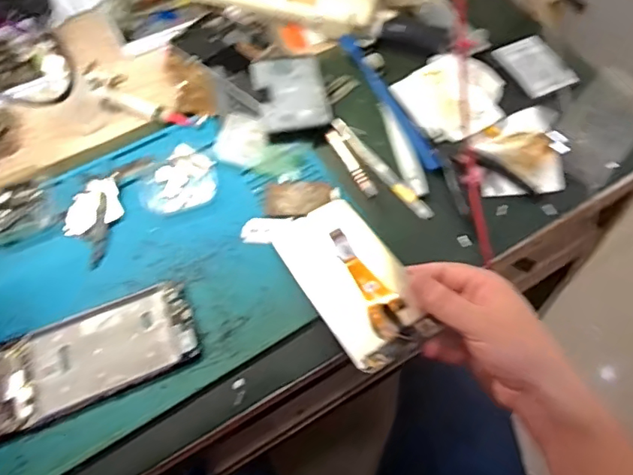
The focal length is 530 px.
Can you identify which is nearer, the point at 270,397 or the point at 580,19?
the point at 270,397

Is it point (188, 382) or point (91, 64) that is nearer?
point (188, 382)

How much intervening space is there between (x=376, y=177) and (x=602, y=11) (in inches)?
39.40

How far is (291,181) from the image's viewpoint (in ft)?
1.651

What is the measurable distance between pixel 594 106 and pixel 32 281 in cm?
54.4

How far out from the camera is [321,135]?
52.0 cm

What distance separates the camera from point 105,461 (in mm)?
400

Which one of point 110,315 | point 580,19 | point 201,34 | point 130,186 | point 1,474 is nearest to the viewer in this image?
point 1,474

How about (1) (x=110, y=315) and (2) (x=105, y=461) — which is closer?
(2) (x=105, y=461)

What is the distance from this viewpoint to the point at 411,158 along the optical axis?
496 millimetres

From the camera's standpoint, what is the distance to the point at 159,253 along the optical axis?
47.8 centimetres

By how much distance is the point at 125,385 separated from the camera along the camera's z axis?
0.421 m

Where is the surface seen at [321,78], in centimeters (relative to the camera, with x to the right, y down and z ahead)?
(0.6, -16.3, 54.0)

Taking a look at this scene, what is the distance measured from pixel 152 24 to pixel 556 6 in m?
1.052

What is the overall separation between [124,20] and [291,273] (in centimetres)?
37.7

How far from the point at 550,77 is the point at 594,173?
0.404 feet

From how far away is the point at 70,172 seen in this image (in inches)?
20.64

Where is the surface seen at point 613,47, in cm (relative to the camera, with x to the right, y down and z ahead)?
(68.6, -44.0, 114.2)

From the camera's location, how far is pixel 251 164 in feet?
1.680

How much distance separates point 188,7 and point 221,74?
0.138m

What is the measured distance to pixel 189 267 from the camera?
0.467 m

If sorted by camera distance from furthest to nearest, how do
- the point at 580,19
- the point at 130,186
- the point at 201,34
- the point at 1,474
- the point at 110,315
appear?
1. the point at 580,19
2. the point at 201,34
3. the point at 130,186
4. the point at 110,315
5. the point at 1,474

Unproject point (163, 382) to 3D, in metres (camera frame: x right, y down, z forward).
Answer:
(-0.112, 0.107, 0.422)
